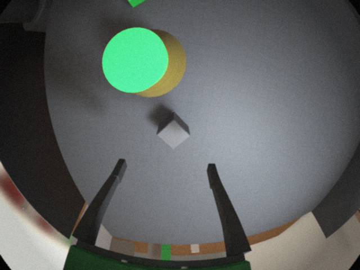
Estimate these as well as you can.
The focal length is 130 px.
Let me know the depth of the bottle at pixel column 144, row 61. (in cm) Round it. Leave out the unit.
5
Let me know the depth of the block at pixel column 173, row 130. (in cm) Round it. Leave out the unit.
18
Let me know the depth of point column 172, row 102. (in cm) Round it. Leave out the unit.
19
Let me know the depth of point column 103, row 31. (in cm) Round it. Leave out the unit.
13
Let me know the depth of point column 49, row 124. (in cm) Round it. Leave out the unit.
36
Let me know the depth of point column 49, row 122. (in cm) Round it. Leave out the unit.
36
